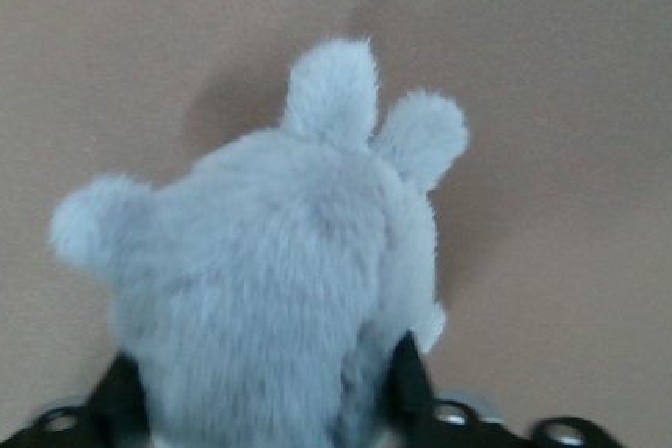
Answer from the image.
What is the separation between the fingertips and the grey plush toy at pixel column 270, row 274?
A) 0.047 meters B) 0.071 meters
A) 0.047 meters

